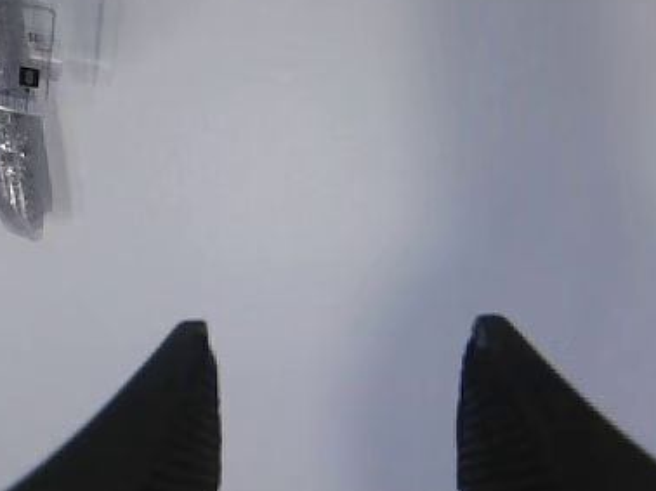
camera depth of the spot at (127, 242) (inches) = 10.1
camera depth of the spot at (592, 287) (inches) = 10.3
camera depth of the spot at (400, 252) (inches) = 10.1
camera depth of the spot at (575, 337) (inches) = 10.6
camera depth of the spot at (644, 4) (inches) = 8.9
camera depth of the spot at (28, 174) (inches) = 9.3
